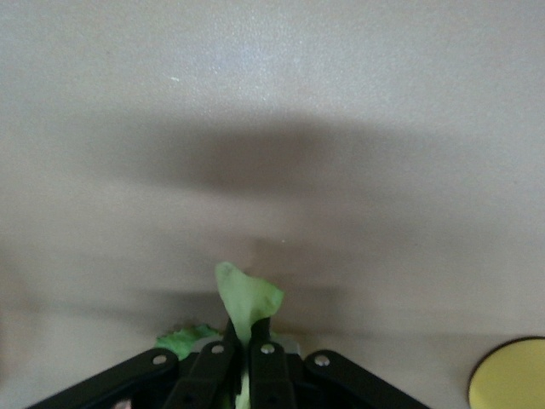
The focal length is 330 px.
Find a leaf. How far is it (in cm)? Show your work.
Pixel: (247, 302)
Endpoints: (215, 276), (263, 318)
Size in pixels = sqrt((263 - 215)^2 + (318 - 276)^2) = 64 px
Real size ≈ 2.9 cm
Distance = focal length * real size / size in pixels = 330 * 2.9 / 64 = 15.0 cm
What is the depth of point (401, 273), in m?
0.161
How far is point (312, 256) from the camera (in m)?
0.160
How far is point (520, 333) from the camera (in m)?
0.168
